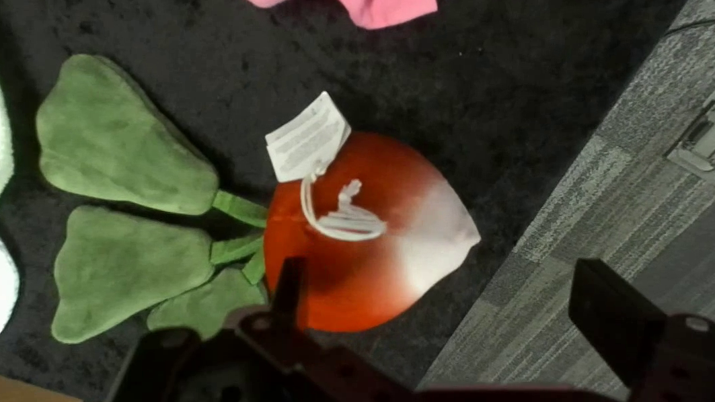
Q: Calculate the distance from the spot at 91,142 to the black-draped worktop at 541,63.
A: 19.6 centimetres
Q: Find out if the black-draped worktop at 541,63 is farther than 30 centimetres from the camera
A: nope
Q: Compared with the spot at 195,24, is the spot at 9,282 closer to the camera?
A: nope
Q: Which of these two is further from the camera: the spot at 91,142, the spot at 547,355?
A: the spot at 547,355
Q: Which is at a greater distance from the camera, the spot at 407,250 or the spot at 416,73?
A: the spot at 416,73
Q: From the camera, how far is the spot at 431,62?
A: 21.0 centimetres
